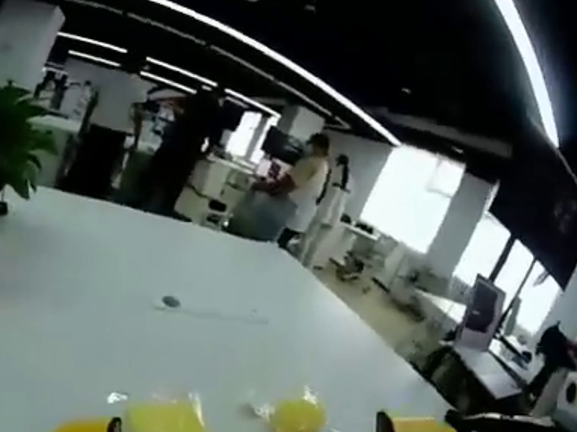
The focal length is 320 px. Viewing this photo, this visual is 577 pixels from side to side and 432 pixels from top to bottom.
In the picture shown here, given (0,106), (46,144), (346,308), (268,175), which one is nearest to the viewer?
(0,106)

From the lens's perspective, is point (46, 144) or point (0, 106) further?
point (46, 144)

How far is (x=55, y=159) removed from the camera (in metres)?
2.47

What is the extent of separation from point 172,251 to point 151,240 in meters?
0.08

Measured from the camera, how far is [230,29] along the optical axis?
12.139 ft

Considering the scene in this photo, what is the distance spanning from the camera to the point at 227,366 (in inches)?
19.74

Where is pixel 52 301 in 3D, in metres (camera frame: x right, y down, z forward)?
(-0.393, 0.129, 0.414)

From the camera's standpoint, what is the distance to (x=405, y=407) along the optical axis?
61.7 centimetres

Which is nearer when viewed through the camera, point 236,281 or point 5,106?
point 5,106

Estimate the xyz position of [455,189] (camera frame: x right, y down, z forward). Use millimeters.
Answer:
(2850, -547, 4949)

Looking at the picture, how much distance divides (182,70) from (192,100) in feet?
12.33

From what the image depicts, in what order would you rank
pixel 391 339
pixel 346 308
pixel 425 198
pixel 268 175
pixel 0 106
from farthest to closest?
pixel 425 198, pixel 268 175, pixel 391 339, pixel 346 308, pixel 0 106

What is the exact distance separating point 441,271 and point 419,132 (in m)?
2.44

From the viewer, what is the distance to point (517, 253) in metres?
3.89

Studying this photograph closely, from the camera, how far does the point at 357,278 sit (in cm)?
491.0

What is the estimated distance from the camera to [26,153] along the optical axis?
1.435 feet

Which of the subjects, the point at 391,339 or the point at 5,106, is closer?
the point at 5,106

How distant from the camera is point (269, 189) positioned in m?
2.60

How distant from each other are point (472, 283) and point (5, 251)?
5.20 m

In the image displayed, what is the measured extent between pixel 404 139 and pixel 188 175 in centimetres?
439.1

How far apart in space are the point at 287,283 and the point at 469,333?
0.67 m

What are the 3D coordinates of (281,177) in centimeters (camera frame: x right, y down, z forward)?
(-5.1, -30.8, 255.3)

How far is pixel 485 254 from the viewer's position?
13.982 feet
